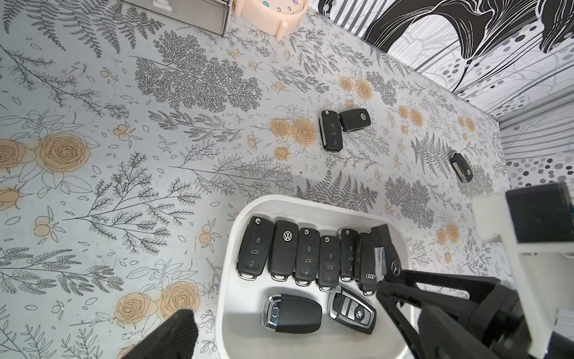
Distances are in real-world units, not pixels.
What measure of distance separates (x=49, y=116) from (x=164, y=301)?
21.1 centimetres

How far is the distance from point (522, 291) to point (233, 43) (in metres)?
0.41

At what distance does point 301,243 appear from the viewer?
1.002 ft

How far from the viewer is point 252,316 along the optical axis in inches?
10.87

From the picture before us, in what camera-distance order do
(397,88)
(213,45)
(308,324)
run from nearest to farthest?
(308,324) < (213,45) < (397,88)

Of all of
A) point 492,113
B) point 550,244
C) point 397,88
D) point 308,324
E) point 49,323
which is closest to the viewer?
point 550,244

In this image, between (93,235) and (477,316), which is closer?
(477,316)

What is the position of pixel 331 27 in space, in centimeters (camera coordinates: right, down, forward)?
(8.9, -27.7, 45.8)

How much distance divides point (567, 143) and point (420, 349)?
861 millimetres

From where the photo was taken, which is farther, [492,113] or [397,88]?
[492,113]

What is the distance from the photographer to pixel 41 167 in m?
0.24

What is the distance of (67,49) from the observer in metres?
0.28

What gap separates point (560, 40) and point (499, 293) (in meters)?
0.67

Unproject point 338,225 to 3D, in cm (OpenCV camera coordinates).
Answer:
(7.7, 6.4, 34.0)

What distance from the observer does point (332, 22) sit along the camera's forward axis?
0.46 meters

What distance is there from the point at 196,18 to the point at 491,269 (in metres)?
0.70

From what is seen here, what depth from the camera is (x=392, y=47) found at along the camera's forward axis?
20.84 inches

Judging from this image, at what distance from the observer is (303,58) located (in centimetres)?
41.0

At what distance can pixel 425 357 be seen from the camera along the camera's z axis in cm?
7.5

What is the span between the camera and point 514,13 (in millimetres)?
449

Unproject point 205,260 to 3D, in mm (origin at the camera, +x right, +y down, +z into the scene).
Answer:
(-93, 88, 276)

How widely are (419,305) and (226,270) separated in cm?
16.6

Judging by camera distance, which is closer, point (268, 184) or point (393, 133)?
point (268, 184)
